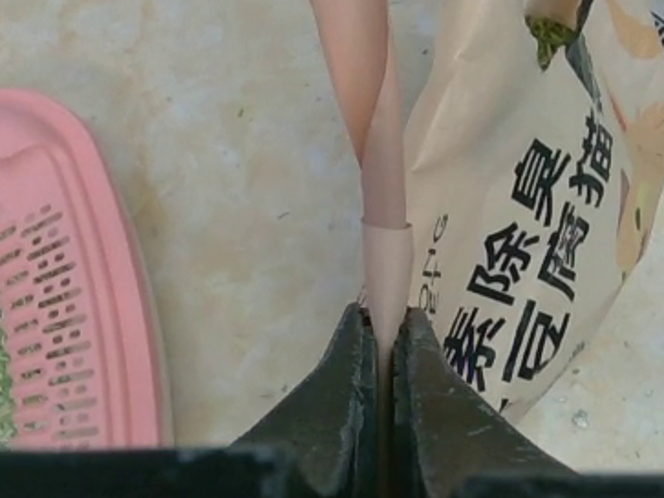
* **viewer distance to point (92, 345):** 34 cm.
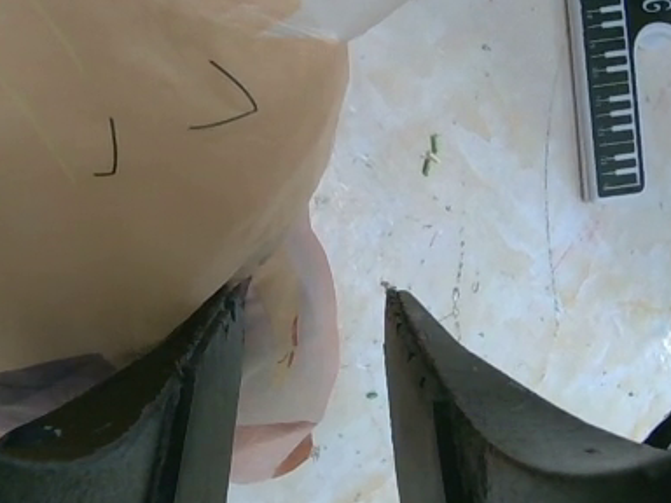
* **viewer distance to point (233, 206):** 14 cm.
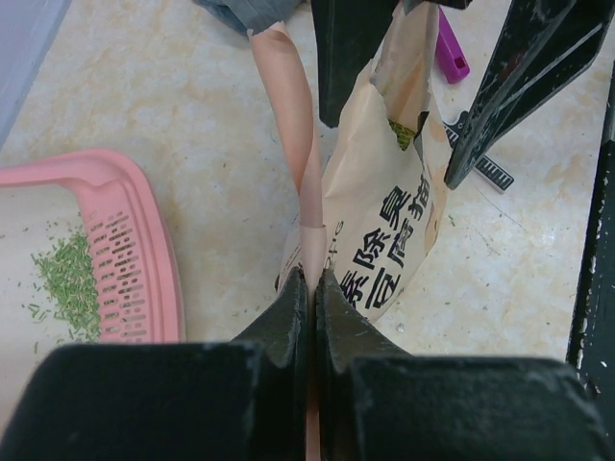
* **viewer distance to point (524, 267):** 39 cm.
